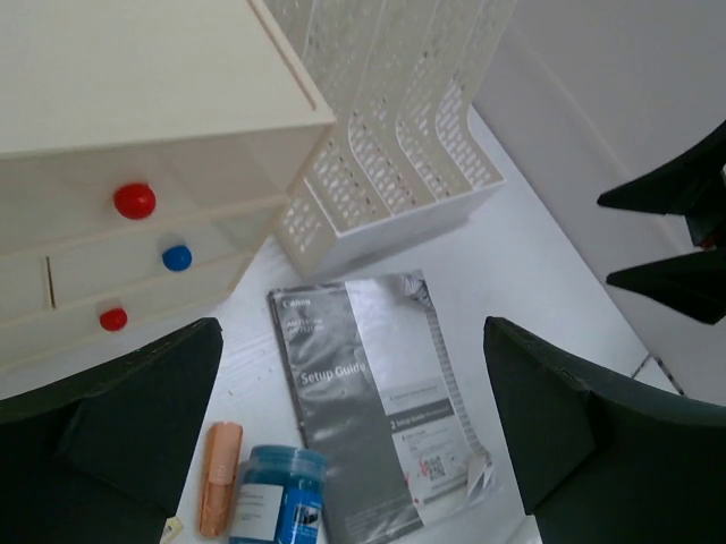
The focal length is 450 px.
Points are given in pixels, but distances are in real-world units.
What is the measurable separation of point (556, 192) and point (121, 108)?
2.550ft

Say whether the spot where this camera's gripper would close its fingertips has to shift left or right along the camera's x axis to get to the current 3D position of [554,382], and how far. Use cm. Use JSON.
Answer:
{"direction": "right", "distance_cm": 4.5}

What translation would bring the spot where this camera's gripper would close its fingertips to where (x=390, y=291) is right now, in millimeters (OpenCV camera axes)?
(36, 0, 396)

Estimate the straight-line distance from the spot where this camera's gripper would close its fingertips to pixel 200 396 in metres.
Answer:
0.051

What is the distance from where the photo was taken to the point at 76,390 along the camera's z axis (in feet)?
0.281

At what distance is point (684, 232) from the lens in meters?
0.692

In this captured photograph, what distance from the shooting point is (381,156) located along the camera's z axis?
2.144ft

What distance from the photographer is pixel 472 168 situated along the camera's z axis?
2.166ft

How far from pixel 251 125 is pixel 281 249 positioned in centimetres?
27.5

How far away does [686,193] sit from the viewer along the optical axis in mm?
372

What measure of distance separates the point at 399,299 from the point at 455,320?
3.38 inches

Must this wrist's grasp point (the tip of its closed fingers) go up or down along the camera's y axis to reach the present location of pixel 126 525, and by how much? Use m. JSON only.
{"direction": "down", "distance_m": 0.035}

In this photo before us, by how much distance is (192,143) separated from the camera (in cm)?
21.2

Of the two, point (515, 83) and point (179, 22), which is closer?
point (179, 22)

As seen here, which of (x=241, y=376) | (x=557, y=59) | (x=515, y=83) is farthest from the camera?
(x=515, y=83)

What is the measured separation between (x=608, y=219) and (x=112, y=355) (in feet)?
2.514

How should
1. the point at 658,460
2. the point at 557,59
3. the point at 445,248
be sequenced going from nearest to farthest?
the point at 658,460 < the point at 445,248 < the point at 557,59

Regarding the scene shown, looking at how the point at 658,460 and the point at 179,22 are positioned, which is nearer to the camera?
the point at 658,460

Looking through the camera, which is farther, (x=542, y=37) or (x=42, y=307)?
(x=542, y=37)

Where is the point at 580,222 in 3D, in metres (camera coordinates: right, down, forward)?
(0.388, -0.101, 0.800)

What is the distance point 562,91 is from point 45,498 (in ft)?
2.835

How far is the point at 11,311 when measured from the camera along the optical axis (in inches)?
10.22

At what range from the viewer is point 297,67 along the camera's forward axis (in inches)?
10.45

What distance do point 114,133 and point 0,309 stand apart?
0.146m

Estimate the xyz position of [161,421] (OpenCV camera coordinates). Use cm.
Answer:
(-4.9, 3.4, 10.6)

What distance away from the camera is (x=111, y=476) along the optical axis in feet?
0.281

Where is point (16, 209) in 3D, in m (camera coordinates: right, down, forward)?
(-0.151, -0.030, 0.190)
